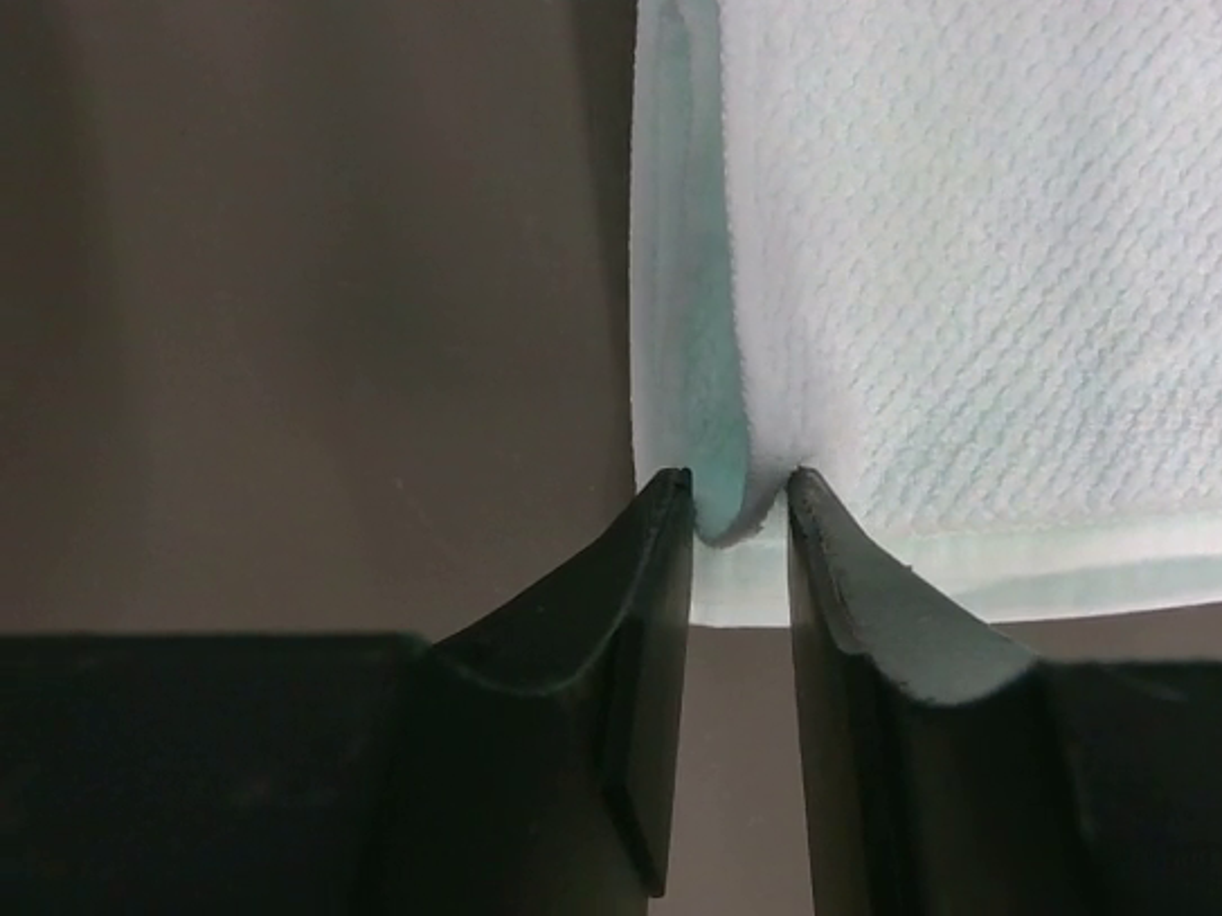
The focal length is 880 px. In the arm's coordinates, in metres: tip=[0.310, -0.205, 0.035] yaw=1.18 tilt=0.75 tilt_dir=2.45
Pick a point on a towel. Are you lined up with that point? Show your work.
Towel: pixel (1038, 163)
Where the gripper would land if lowered vertically: (737, 490)
Error right in the image ≈ 0.054 m
Error up in the image ≈ 0.055 m
Image right, in the arm's axes = (cos(yaw), sin(yaw)) = (cos(1.18), sin(1.18)) = (0.381, 0.925)
Image up, in the arm's axes = (-sin(yaw), cos(yaw)) = (-0.925, 0.381)
Move = error right × image right + error up × image up = 0.054 × (0.381, 0.925) + 0.055 × (-0.925, 0.381) = (-0.030, 0.071) m
Goal = tip + move = (0.310, -0.205) + (-0.030, 0.071) = (0.280, -0.134) m
Length of the move = √((-0.030)² + 0.071²) = 0.077 m
Lined up (within 0.02 m)? 0.077 ≥ 0.02, so no
